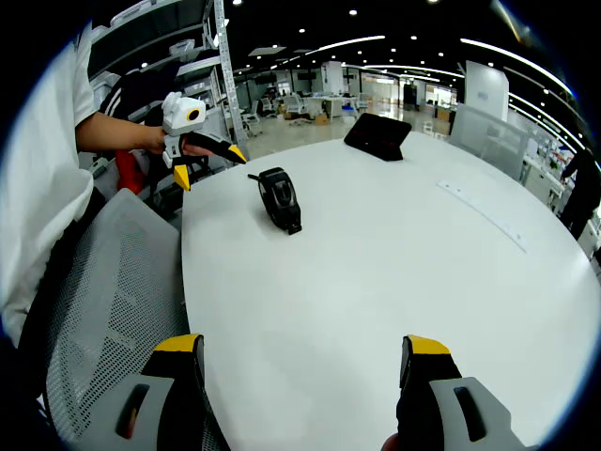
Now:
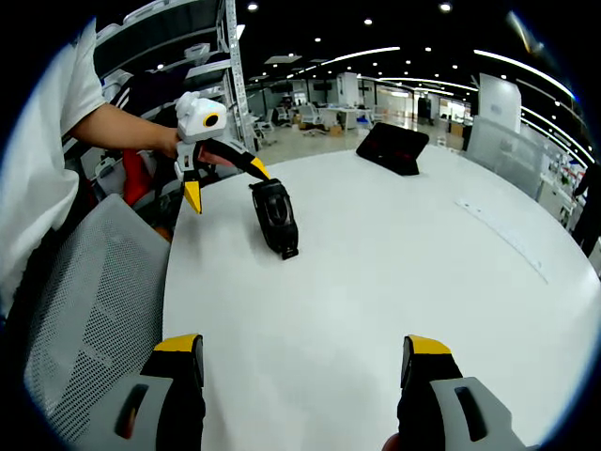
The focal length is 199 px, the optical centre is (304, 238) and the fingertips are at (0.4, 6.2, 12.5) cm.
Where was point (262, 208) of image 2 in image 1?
[269, 192]
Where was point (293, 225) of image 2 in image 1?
[296, 206]
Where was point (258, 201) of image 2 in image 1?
[266, 187]
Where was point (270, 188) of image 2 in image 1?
[276, 175]
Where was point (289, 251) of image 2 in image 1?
[294, 227]
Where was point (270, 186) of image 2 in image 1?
[275, 174]
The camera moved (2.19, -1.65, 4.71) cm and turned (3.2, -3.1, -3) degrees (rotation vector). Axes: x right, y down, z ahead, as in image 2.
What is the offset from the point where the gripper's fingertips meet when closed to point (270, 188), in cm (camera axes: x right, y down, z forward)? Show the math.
Same point in image 1: (276, 175)
Lens distortion: small
Corrected for the turn = (276, 175) rotated by (-3.2, 3.1, 3) degrees = (290, 186)
Shift in x = 290 - 270 = 20 px
Pixels from centre = 290 - 304 = -14 px
Depth = (focal length * move right - pixels from centre * move ahead) / shift = (199 * 2.19 - (-14) * 4.71) / 20 = (435.81 - (-65.94)) / 20 = 501.75 / 20 = 25.1 cm
Right of the camera: about -4.3 cm
Down from the camera: about -6.5 cm
From the fingertips = (right, down, depth) - fingertips = (-4.3, -6.5, 25.1) - (0.4, 6.2, 12.5) = (-4.7, -12.7, 12.6) cm
Is that point where the fingertips would close? no
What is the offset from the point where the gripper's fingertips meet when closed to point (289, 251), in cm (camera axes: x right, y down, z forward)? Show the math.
Same point in image 1: (294, 227)
Lens distortion: small
Corrected for the turn = (294, 227) rotated by (-3.2, 3.1, 3) degrees = (305, 238)
Shift in x = 305 - 289 = 16 px
Pixels from centre = 305 - 304 = 1 px
Depth = (focal length * move right - pixels from centre * move ahead) / shift = (199 * 2.19 - 1 * 4.71) / 16 = (435.81 - 4.71) / 16 = 431.1 / 16 = 26.9 cm
Right of the camera = (x - centre x) * depth / focal length = (289 - 304) * 26.9 / 199 = -2.0 cm
Down from the camera = (y - centre y) * depth / focal length = (251 - 238) * 26.9 / 199 = 1.8 cm
From the fingertips = (right, down, depth) - fingertips = (-2.0, 1.8, 26.9) - (0.4, 6.2, 12.5) = (-2.4, -4.4, 14.4) cm
Is that point where the fingertips would close? no
